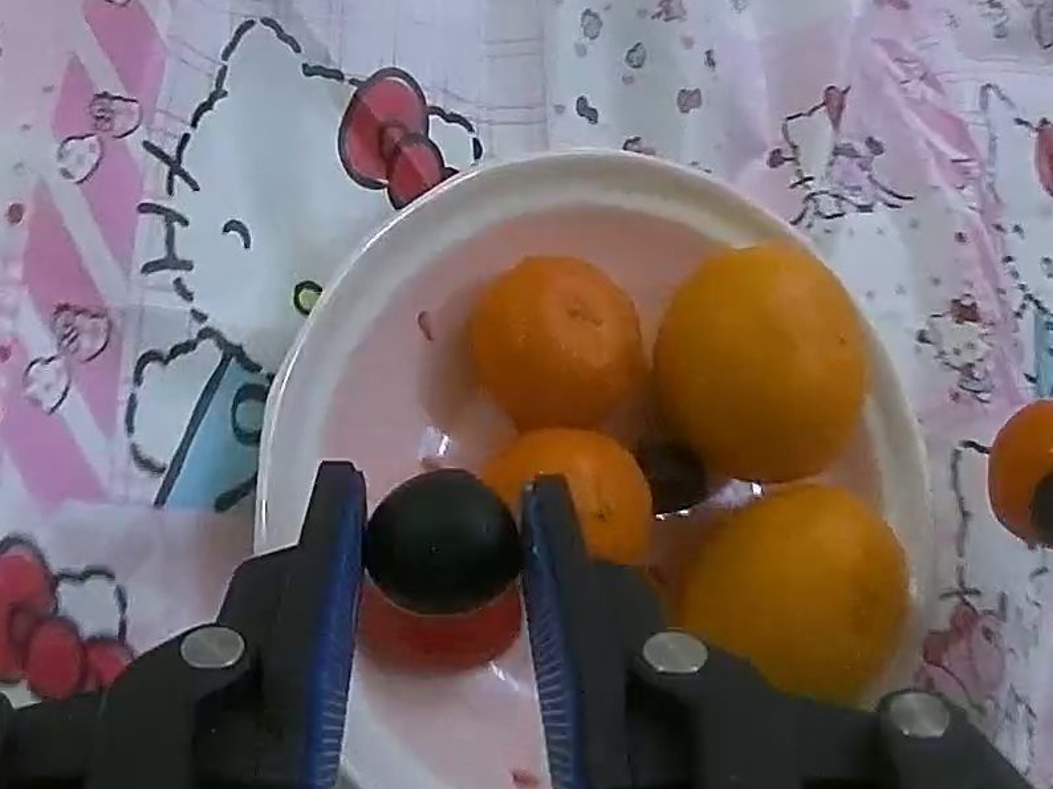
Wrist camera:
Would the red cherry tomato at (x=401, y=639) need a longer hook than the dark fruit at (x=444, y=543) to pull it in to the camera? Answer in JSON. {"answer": "yes"}
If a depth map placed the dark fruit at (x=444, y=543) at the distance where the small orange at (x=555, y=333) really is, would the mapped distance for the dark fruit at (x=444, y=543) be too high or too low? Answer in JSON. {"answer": "too high"}
